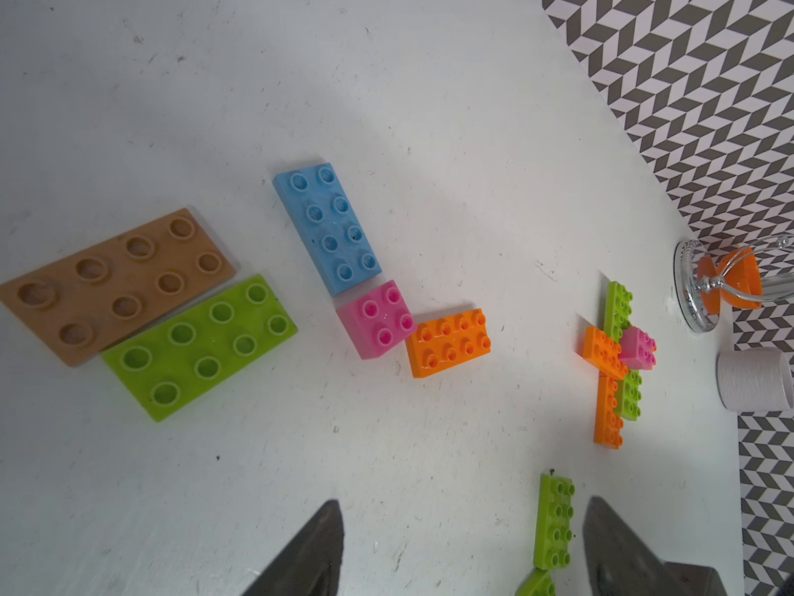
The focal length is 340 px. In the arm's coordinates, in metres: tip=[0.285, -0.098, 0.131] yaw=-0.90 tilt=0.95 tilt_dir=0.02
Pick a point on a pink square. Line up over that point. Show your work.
Pink square: at (376, 319)
Spot straight below the gripper: (303, 452)
Error right in the picture ≈ 0.029 m
Error up in the picture ≈ 0.067 m
Picture right, in the arm's axes = (cos(yaw), sin(yaw)) = (cos(-0.90), sin(-0.90)) = (0.622, -0.783)
Picture up, in the arm's axes = (-sin(yaw), cos(yaw)) = (0.783, 0.622)
Move = error right * picture right + error up * picture up = 0.029 * (0.622, -0.783) + 0.067 * (0.783, 0.622) = (0.070, 0.019) m
Target = tip + move = (0.285, -0.098) + (0.070, 0.019) = (0.355, -0.079) m
Distance to move = sqrt(0.070^2 + 0.019^2) = 0.073 m
Lined up already (within 0.02 m)? 0.073 >= 0.02, so no
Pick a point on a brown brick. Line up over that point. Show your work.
Brown brick: at (112, 284)
Spot straight below the gripper: (303, 452)
Error right in the picture ≈ -0.083 m
Error up in the picture ≈ 0.069 m
Picture right, in the arm's axes = (cos(yaw), sin(yaw)) = (cos(-0.90), sin(-0.90)) = (0.622, -0.783)
Picture up, in the arm's axes = (-sin(yaw), cos(yaw)) = (0.783, 0.622)
Move = error right * picture right + error up * picture up = -0.083 * (0.622, -0.783) + 0.069 * (0.783, 0.622) = (0.002, 0.108) m
Target = tip + move = (0.285, -0.098) + (0.002, 0.108) = (0.287, 0.010) m
Distance to move = sqrt(0.002^2 + 0.108^2) = 0.108 m
Lined up already (within 0.02 m)? 0.108 >= 0.02, so no
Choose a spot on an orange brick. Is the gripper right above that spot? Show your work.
Orange brick: at (451, 342)
Spot straight below the gripper: (303, 452)
Error right in the picture ≈ 0.090 m
Error up in the picture ≈ 0.060 m
Picture right, in the arm's axes = (cos(yaw), sin(yaw)) = (cos(-0.90), sin(-0.90)) = (0.622, -0.783)
Picture up, in the arm's axes = (-sin(yaw), cos(yaw)) = (0.783, 0.622)
Move = error right * picture right + error up * picture up = 0.090 * (0.622, -0.783) + 0.060 * (0.783, 0.622) = (0.103, -0.033) m
Target = tip + move = (0.285, -0.098) + (0.103, -0.033) = (0.388, -0.131) m
Distance to move = sqrt(0.103^2 + (-0.033)^2) = 0.108 m
Lined up (within 0.02 m)? 0.108 >= 0.02, so no
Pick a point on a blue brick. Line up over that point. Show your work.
Blue brick: at (328, 228)
Spot straight below the gripper: (303, 452)
Error right in the picture ≈ 0.000 m
Error up in the picture ≈ 0.114 m
Picture right, in the arm's axes = (cos(yaw), sin(yaw)) = (cos(-0.90), sin(-0.90)) = (0.622, -0.783)
Picture up, in the arm's axes = (-sin(yaw), cos(yaw)) = (0.783, 0.622)
Move = error right * picture right + error up * picture up = 0.000 * (0.622, -0.783) + 0.114 * (0.783, 0.622) = (0.089, 0.071) m
Target = tip + move = (0.285, -0.098) + (0.089, 0.071) = (0.374, -0.027) m
Distance to move = sqrt(0.089^2 + 0.071^2) = 0.114 m
Lined up already (within 0.02 m)? 0.114 >= 0.02, so no
